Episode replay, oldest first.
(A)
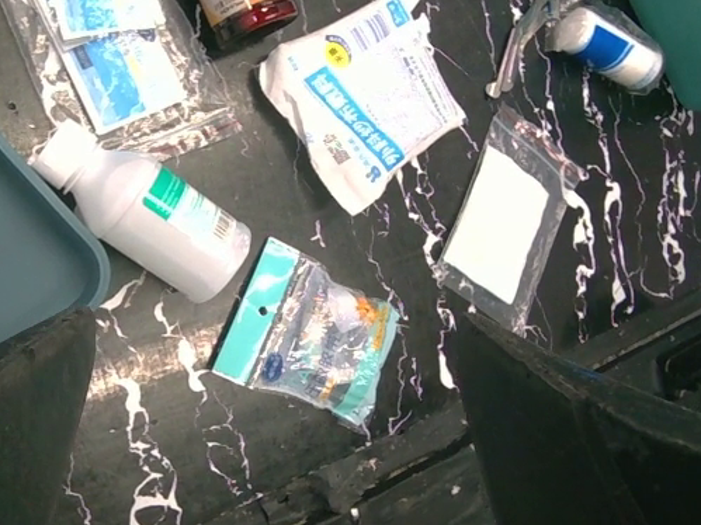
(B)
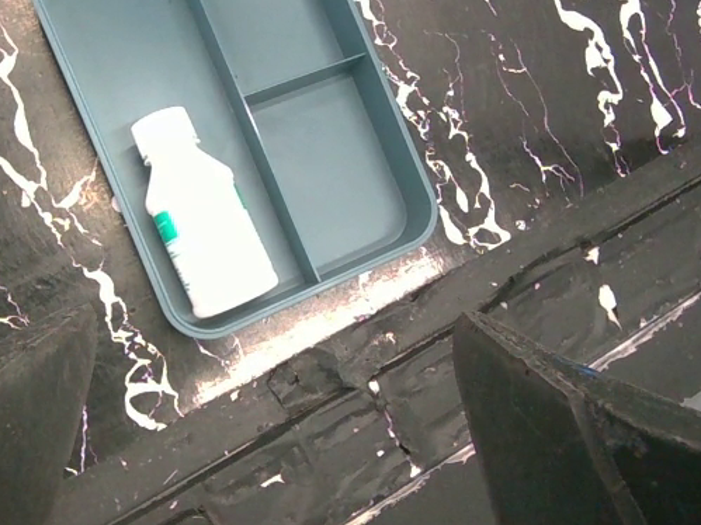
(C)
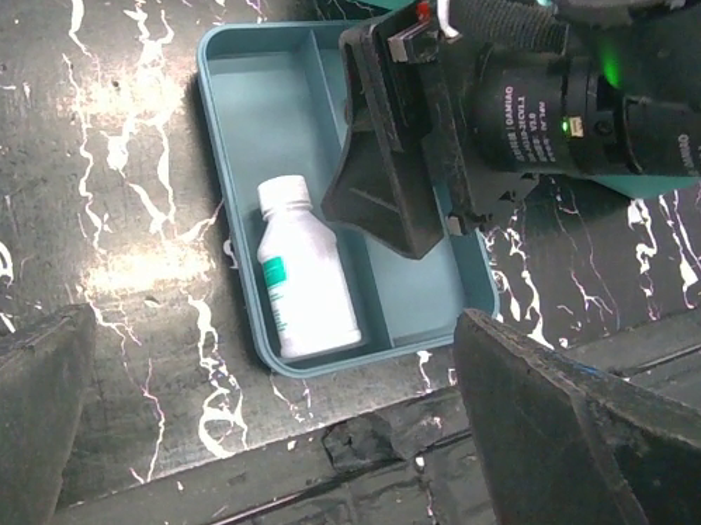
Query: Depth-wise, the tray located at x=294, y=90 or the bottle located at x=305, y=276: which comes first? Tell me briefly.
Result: The closer one is the bottle.
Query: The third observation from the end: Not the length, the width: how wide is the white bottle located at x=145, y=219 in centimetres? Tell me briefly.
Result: It measures about 4.2 centimeters.
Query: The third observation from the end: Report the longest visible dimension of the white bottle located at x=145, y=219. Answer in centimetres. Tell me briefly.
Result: Roughly 9.9 centimeters.
